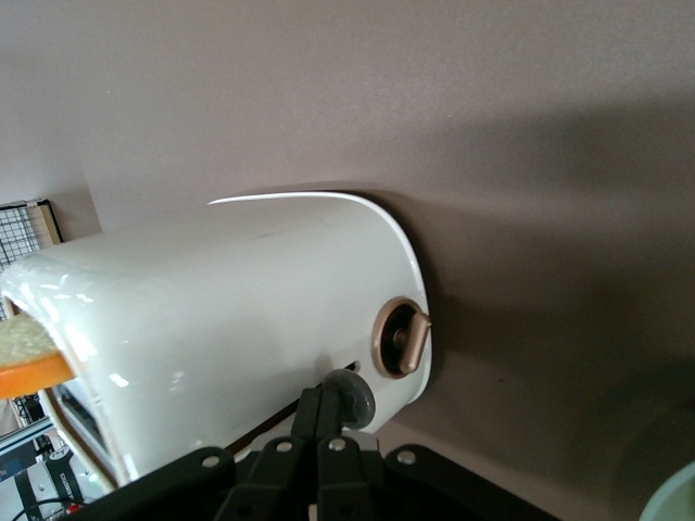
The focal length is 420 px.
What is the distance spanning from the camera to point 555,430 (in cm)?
20.8

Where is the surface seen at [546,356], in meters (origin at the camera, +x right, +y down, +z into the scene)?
(0.093, 0.046, 0.199)

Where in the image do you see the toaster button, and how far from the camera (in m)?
(351,397), 0.152 m

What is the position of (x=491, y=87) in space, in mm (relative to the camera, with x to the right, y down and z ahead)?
(60, -75, 179)

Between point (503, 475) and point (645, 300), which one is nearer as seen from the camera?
point (645, 300)

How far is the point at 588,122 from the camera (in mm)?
159

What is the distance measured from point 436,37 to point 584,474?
0.727 ft

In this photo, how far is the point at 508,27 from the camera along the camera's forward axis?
16.8 cm

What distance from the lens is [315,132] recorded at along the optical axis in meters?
0.259

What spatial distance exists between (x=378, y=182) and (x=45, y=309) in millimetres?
165

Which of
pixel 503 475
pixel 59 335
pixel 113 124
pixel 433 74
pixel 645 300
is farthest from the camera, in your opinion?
pixel 113 124

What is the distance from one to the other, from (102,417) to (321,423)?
0.231 feet

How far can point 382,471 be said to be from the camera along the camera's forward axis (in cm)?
9.9

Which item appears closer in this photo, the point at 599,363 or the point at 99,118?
the point at 599,363

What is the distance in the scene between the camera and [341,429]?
122mm

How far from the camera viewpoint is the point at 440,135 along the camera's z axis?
0.202 m

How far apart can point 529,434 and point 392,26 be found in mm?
220

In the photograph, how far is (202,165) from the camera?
0.362 m
